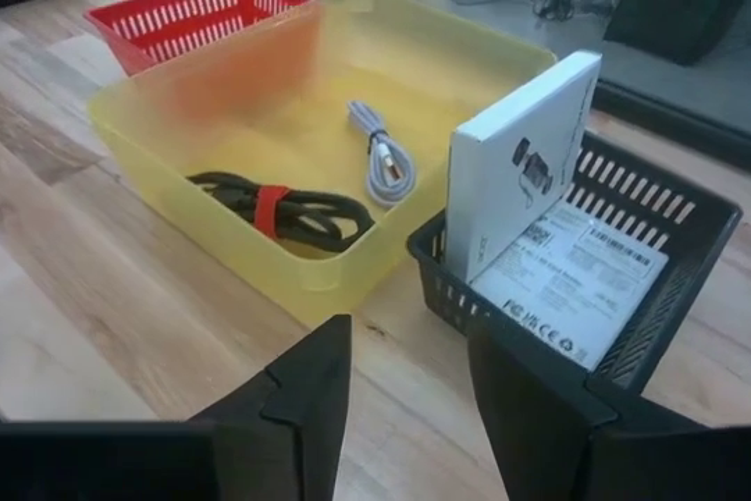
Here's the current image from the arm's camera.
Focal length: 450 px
From the gripper's fingertips, which is farther away: the black basket at column 665, row 210 or the yellow bin at column 235, row 110? Answer in JSON.

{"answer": "yellow bin"}

So, the white box at column 516, row 144 or the red basket at column 152, row 29, which would you say is farther from the gripper's fingertips? Answer in JSON.

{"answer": "red basket"}

